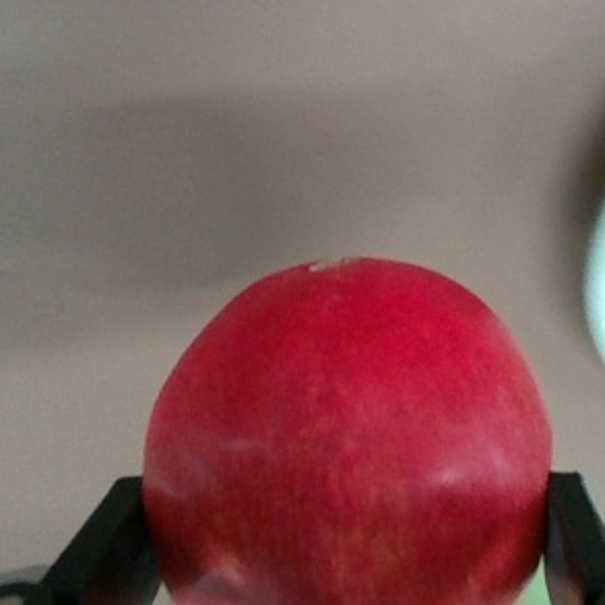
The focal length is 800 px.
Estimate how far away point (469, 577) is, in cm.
12.4
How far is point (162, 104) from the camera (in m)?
0.25
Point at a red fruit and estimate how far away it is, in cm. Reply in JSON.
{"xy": [345, 475], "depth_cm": 12.0}
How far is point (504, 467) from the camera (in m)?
0.13
